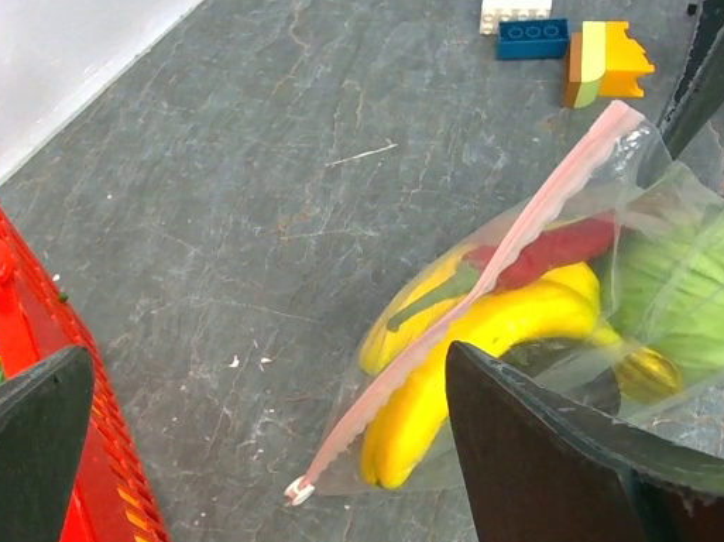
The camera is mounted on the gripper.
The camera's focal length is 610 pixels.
fingertips to the green cabbage ball at [713, 274] along approach axis: 12.5 centimeters.
left/right shift for the green cabbage ball at [713, 274]: Right by 23.5 centimeters.
